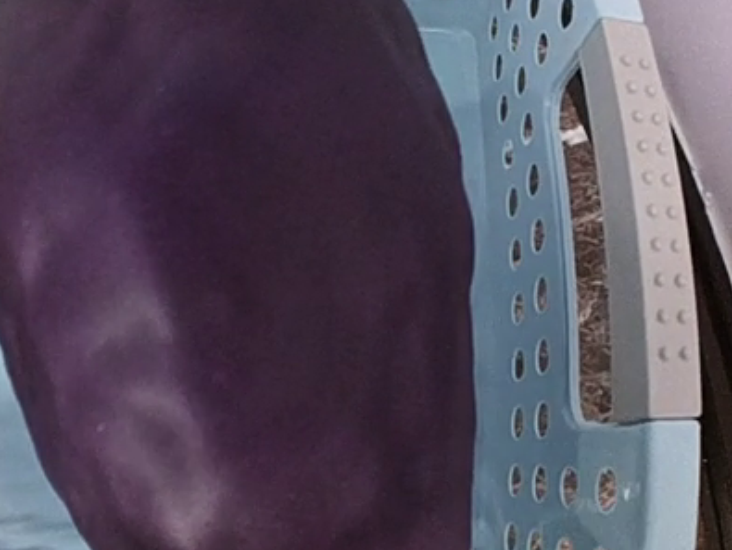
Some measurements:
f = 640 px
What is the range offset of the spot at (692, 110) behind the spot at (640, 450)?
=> 12.3 cm
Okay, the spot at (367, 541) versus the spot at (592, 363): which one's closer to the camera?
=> the spot at (367, 541)
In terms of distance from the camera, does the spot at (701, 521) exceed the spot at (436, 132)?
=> yes
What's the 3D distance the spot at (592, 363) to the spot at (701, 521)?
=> 6.6 cm
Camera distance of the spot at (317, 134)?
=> 6.3 cm
